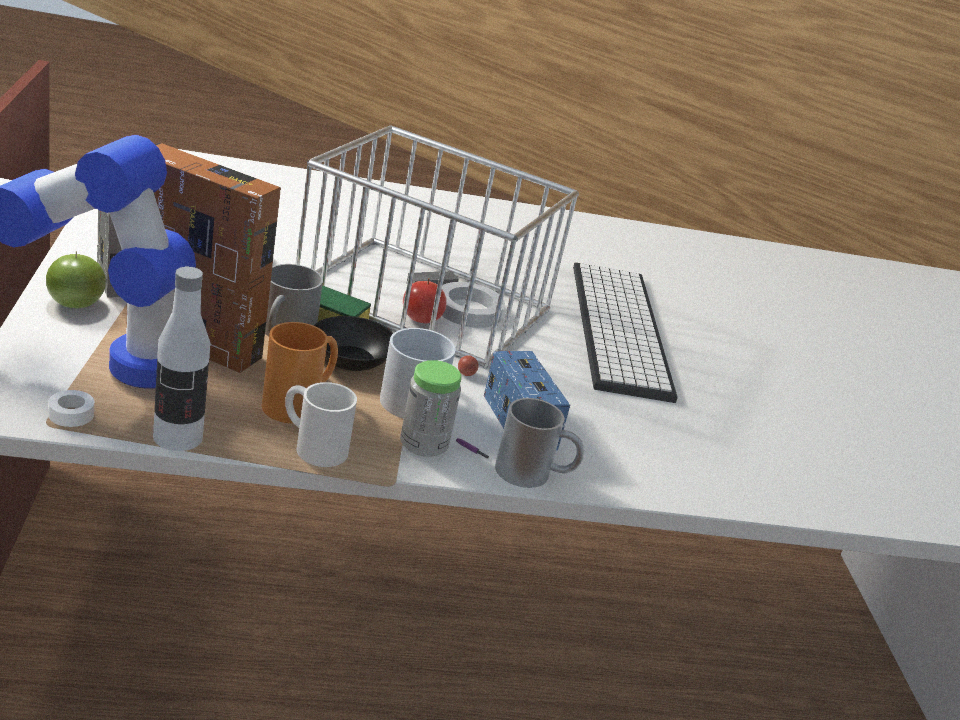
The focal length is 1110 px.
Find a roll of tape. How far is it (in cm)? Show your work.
Position in the image: (71, 415)
Edge pixels: (48, 408), (93, 408)
Size in pixels = 93 − 48 = 45 px
True size ≈ 5.2 cm
Depth = focal length × true size / size in pixels = 1110 × 5.2 / 45 = 128.3 cm
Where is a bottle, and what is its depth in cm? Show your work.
Position in the image: (182, 368)
Edge pixels: (157, 357), (208, 360)
Size in pixels = √((208 − 157)² + (360 − 357)²) = 51 px
True size ≈ 5.8 cm
Depth = focal length × true size / size in pixels = 1110 × 5.8 / 51 = 126.2 cm
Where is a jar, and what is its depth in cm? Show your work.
Position in the image: (431, 408)
Edge pixels: (421, 455), (440, 361)
Size in pixels = √((440 − 421)² + (455 − 361)²) = 96 px
True size ≈ 12.5 cm
Depth = focal length × true size / size in pixels = 1110 × 12.5 / 96 = 144.5 cm
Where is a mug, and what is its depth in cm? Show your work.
Position in the image: (533, 444)
Edge pixels: (532, 487), (553, 405)
Size in pixels = √((553 − 532)² + (487 − 405)²) = 85 px
True size ≈ 11.1 cm
Depth = focal length × true size / size in pixels = 1110 × 11.1 / 85 = 145.0 cm
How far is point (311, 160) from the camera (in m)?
1.672
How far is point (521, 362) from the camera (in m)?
1.561
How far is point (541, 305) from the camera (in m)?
1.883
